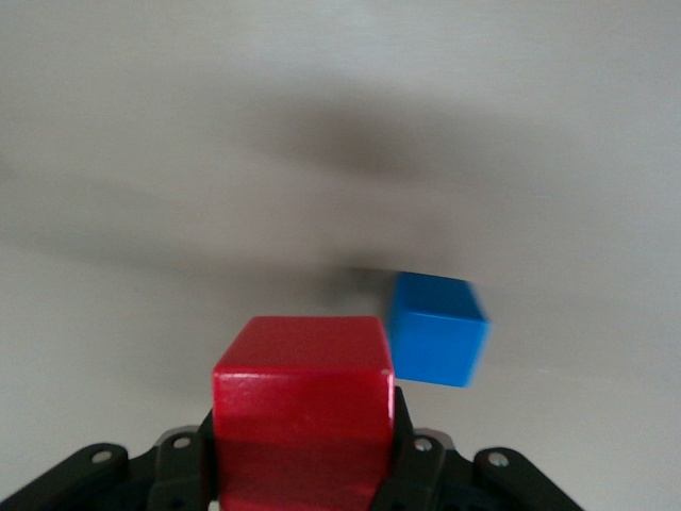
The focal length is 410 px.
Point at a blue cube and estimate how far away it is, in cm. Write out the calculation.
Location: (437, 327)
Edges: (429, 382), (443, 277)
Size in the image = √((443 - 429)² + (382 - 277)²) = 106 px
Physical size ≈ 6.6 cm
Depth = focal length × physical size / size in the image = 410 × 6.6 / 106 = 25.5 cm
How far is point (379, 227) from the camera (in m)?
0.260
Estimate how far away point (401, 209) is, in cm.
25.4
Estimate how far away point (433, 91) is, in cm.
22.5
